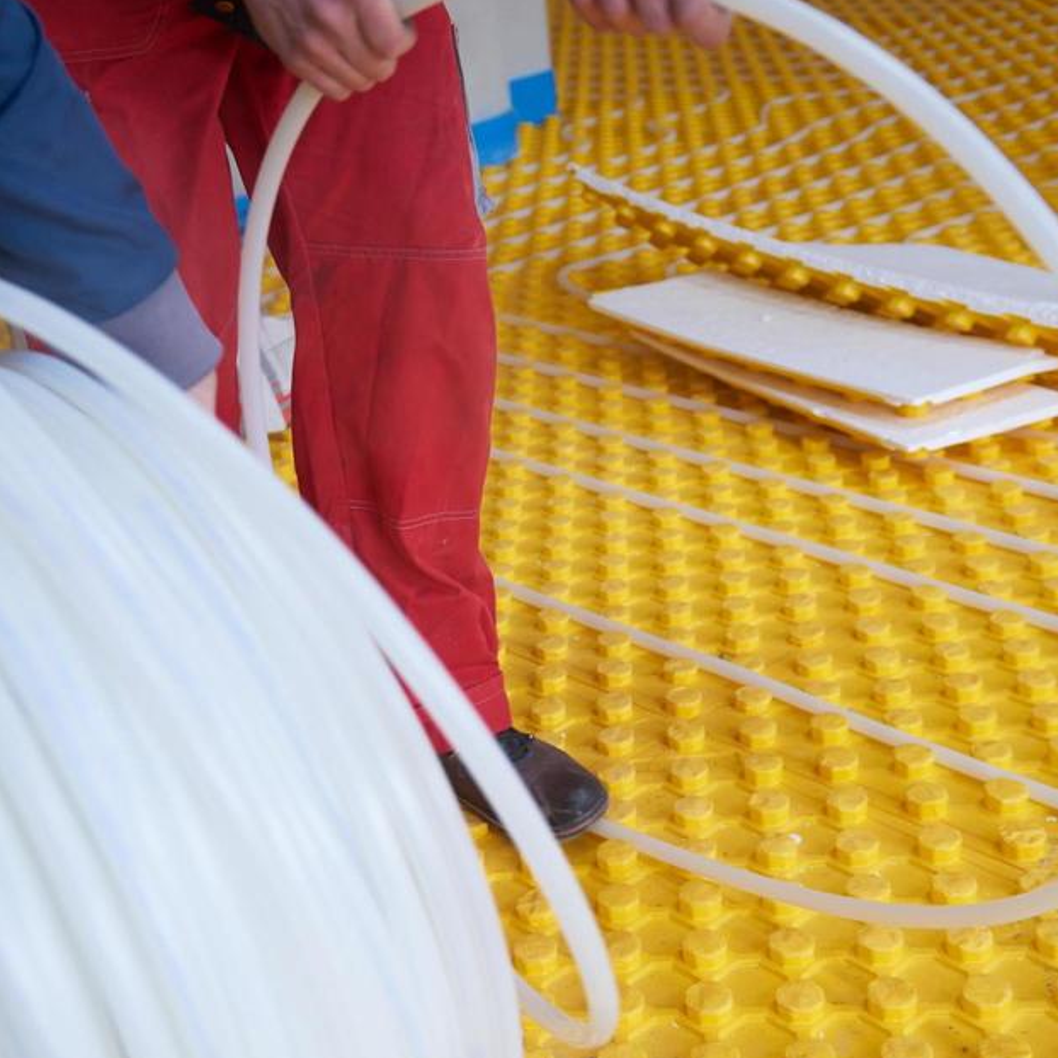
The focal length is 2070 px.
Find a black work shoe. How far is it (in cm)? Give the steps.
Position in the image: (541, 779)
Opposite edges: (444, 764), (606, 800)
Size in pixels = sqrt((606 - 444)^2 + (800 - 764)^2) = 166 px
Real size: about 16.3 cm
Depth = focal length * real size / size in pixels = 2070 * 16.3 / 166 = 203.3 cm
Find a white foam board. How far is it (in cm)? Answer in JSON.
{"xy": [932, 273], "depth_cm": 300.3}
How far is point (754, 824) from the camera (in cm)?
202.0
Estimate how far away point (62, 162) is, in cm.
156.9
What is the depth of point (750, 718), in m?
2.158
